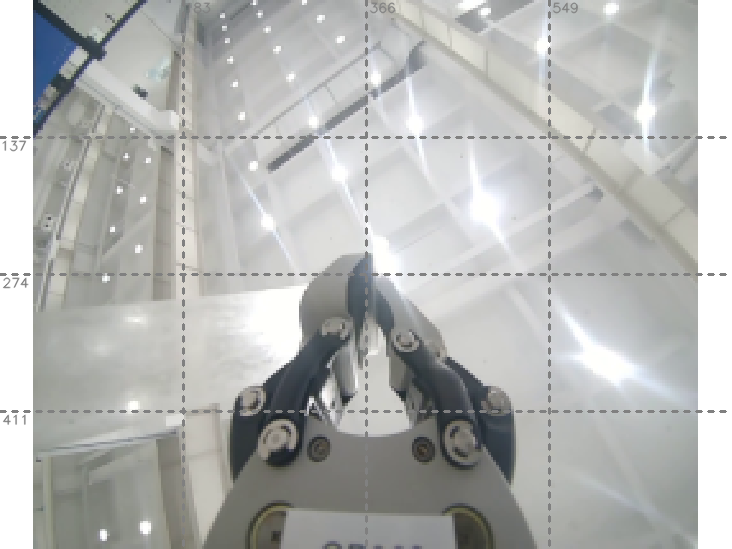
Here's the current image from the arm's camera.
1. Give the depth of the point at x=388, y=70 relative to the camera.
7.10 m
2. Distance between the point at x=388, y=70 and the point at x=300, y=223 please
5.24 m
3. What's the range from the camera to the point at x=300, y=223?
6.63 m
